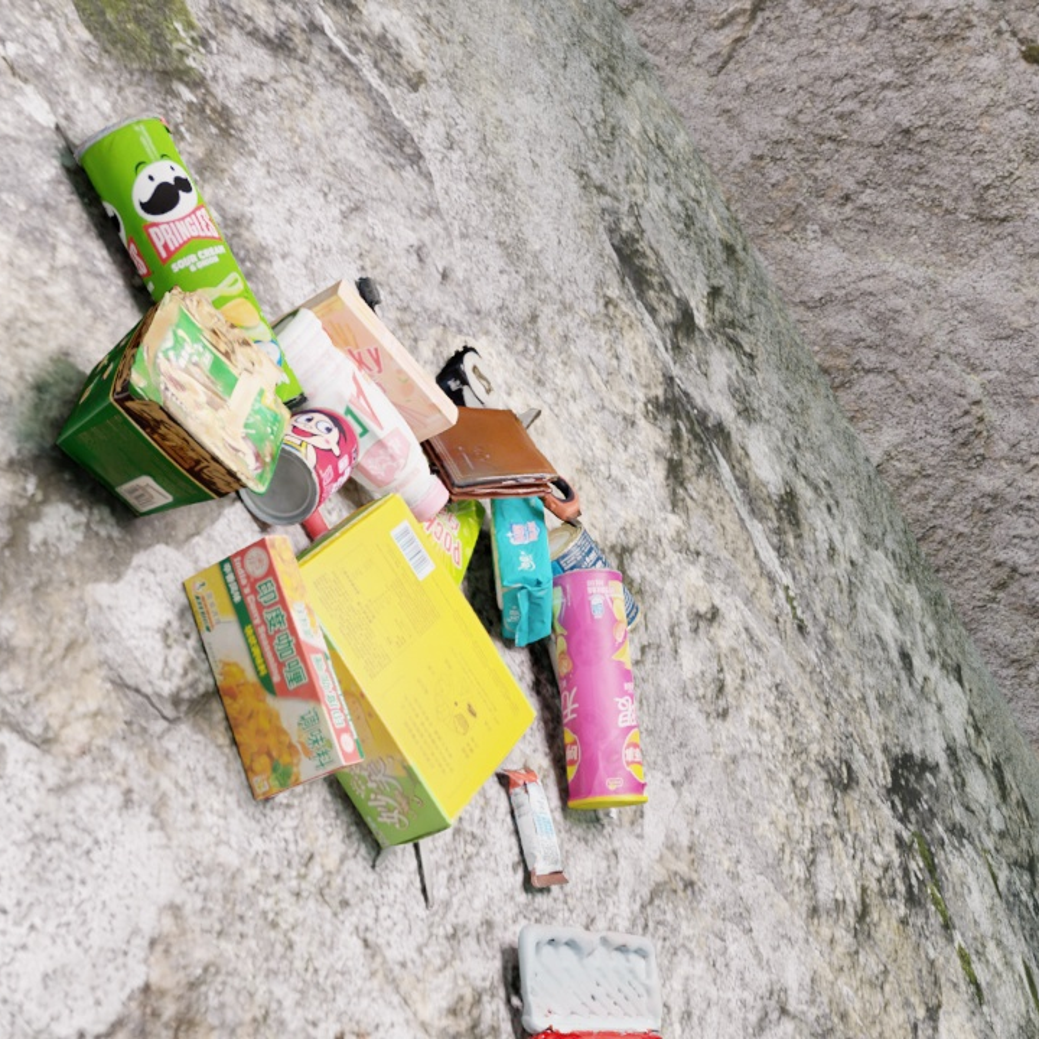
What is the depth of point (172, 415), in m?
0.80
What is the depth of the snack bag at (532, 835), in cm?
110.0
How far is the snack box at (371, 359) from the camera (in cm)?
111.4
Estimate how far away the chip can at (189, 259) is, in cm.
97.7
